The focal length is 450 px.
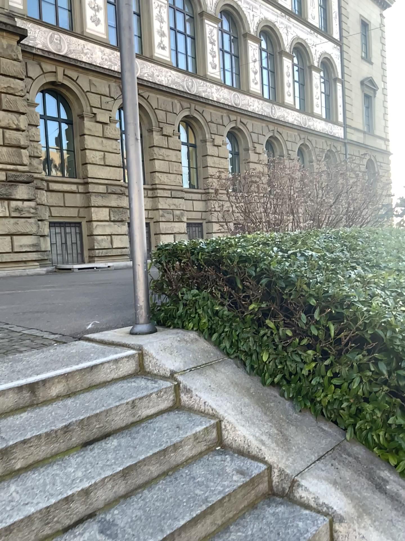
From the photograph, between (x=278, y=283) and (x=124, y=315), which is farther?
(x=124, y=315)

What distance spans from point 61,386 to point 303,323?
59.1 inches

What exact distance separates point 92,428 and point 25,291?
302 centimetres

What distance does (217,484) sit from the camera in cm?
210

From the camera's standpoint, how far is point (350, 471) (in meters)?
2.34

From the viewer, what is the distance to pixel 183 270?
3570mm

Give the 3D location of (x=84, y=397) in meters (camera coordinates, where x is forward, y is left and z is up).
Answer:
(2.49, 0.65, -0.74)

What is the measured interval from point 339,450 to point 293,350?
2.06 feet

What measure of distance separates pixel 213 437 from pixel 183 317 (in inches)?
46.8

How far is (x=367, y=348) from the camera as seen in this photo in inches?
100

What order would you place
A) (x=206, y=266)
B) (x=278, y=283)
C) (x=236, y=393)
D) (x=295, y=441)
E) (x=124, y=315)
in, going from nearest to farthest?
(x=295, y=441), (x=236, y=393), (x=278, y=283), (x=206, y=266), (x=124, y=315)

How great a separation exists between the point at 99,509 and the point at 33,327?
7.11 ft

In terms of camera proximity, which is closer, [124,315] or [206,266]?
[206,266]

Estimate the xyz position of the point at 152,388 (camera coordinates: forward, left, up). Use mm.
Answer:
(2615, 290, -724)

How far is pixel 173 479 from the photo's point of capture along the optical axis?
2.13 meters

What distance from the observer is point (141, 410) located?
8.23ft

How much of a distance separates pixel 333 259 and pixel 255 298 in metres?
0.66

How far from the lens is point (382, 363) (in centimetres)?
249

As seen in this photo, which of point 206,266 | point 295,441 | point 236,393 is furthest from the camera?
point 206,266

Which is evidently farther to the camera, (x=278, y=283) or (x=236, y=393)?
(x=278, y=283)

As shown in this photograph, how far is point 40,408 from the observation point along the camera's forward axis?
2340mm

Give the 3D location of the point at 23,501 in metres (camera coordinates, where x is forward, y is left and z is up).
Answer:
(1.76, 0.70, -0.93)

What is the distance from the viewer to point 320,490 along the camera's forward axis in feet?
7.14
